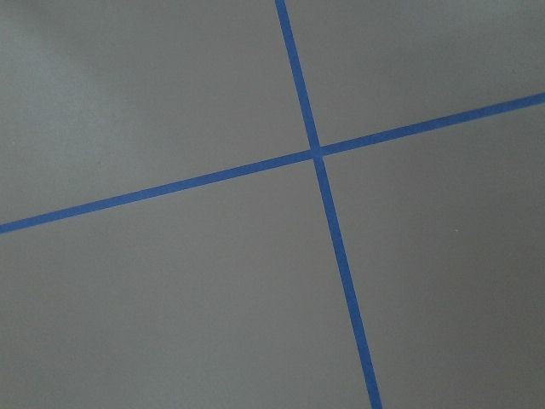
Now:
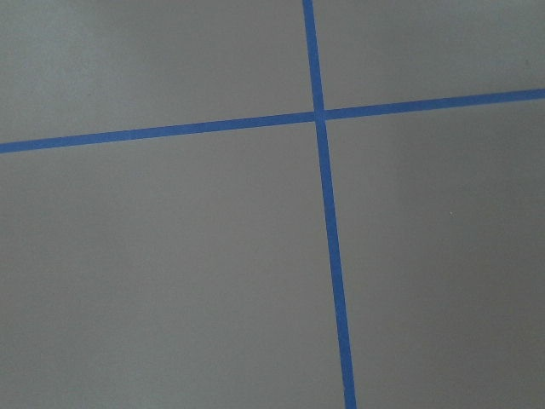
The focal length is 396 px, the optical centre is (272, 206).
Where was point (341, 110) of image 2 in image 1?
[337, 144]
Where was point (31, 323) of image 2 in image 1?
[74, 383]
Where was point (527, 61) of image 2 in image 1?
[514, 70]
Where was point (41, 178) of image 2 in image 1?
[66, 246]
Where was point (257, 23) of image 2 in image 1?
[245, 72]
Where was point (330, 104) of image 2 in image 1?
[325, 140]
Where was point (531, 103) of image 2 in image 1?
[523, 111]
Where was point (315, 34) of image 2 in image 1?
[302, 75]
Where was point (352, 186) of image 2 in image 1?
[356, 216]
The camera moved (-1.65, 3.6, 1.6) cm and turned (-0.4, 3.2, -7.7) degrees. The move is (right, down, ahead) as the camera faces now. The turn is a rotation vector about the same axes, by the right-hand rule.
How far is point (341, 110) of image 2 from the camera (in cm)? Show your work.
Same point in image 1: (337, 144)
Lens distortion: small
Without the rotation = (337, 144) rotated by (0.4, -3.2, 7.7) degrees = (322, 149)
Parallax in y = 149 − 110 = 39 px
Pixels from centre = 149 − 206 = -57 px
Depth = (focal length × move down − pixels from centre × move ahead) / parallax = (396 × 3.6 − (-57) × 1.6) / 39 = (1425.6 − (-91.2)) / 39 = 1516.8 / 39 = 38.9 cm
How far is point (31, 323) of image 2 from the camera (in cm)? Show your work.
Same point in image 1: (74, 383)
Lens distortion: small
Without the rotation = (74, 383) rotated by (0.4, -3.2, 7.7) degrees = (23, 355)
Parallax in y = 355 − 323 = 32 px
Pixels from centre = 355 − 206 = 149 px
Depth = (focal length × move down − pixels from centre × move ahead) / parallax = (396 × 3.6 − 149 × 1.6) / 32 = (1425.6 − 238.4) / 32 = 1187.2 / 32 = 37.1 cm
